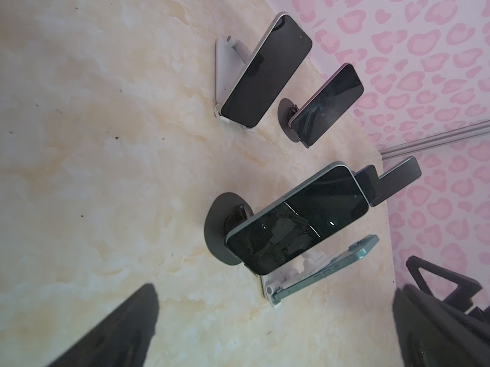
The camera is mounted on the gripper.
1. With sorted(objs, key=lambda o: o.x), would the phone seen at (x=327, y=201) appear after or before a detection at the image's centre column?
after
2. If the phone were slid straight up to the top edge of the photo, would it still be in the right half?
yes
